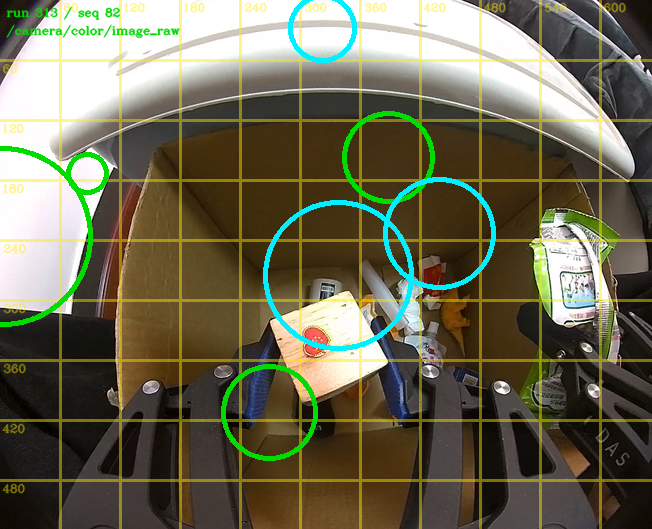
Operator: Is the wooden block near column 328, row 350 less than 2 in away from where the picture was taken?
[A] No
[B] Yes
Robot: [A] No
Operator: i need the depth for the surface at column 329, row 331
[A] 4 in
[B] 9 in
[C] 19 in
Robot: [A] 4 in
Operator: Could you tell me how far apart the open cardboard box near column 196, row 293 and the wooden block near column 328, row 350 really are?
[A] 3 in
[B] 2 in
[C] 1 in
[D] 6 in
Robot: [D] 6 in
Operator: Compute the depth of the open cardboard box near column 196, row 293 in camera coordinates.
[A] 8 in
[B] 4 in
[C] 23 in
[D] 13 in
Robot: [A] 8 in
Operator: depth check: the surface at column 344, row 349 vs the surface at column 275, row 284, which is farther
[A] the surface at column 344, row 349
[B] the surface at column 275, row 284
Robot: [B] the surface at column 275, row 284
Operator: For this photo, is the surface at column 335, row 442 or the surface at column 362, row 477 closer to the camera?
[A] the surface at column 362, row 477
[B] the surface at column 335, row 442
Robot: [A] the surface at column 362, row 477
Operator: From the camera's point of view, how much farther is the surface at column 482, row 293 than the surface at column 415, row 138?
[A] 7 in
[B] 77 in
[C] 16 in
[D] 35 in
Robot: [A] 7 in
